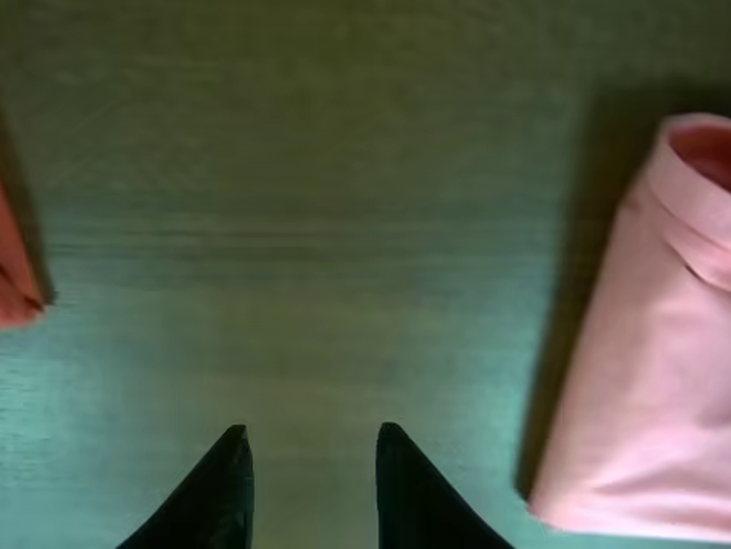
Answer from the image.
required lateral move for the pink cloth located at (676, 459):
Right.
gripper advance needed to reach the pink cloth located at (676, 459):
107 millimetres.
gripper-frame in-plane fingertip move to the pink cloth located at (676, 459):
176 millimetres to the right, 116 millimetres down.
